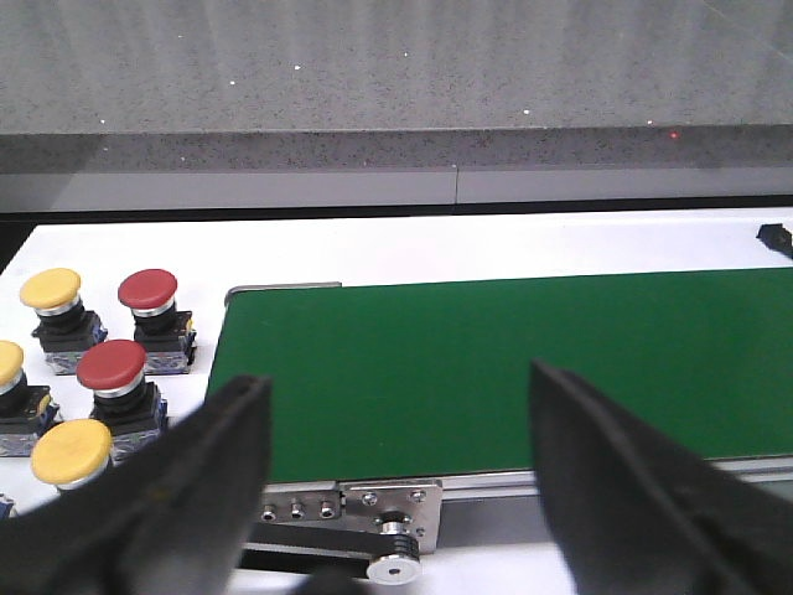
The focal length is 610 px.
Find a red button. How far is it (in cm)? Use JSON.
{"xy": [150, 288], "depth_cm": 41.0}
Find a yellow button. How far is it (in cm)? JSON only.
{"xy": [53, 288], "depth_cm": 41.1}
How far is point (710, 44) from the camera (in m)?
0.72
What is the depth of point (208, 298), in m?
0.52
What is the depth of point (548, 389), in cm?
10.8
